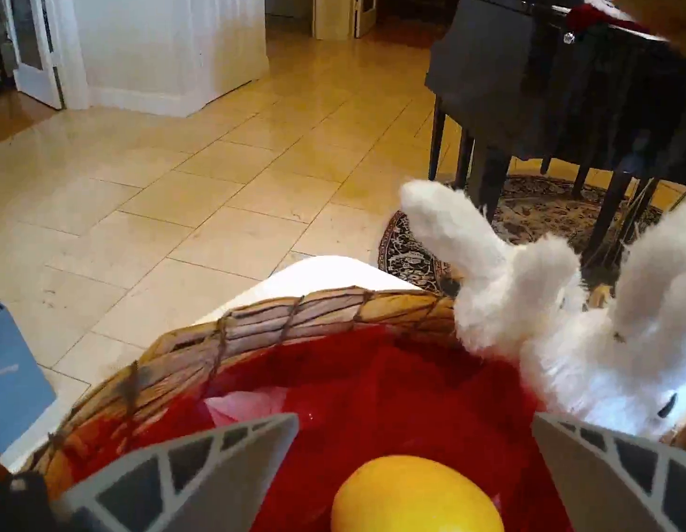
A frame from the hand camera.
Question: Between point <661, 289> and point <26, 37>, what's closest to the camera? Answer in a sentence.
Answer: Point <661, 289> and point <26, 37> differ in depth, and the closer of them is point <661, 289>.

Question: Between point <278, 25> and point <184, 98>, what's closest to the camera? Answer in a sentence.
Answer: Point <278, 25> and point <184, 98> differ in depth, and the closer of them is point <184, 98>.

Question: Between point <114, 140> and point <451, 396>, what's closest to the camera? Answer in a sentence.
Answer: Point <114, 140> and point <451, 396> differ in depth, and the closer of them is point <451, 396>.

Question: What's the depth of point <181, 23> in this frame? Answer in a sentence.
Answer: Seen from the camera, point <181, 23> lies at a depth of 8.7ft.

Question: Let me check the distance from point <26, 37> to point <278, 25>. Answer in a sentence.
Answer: The Euclidean distance from point <26, 37> to point <278, 25> measures 7.9ft.

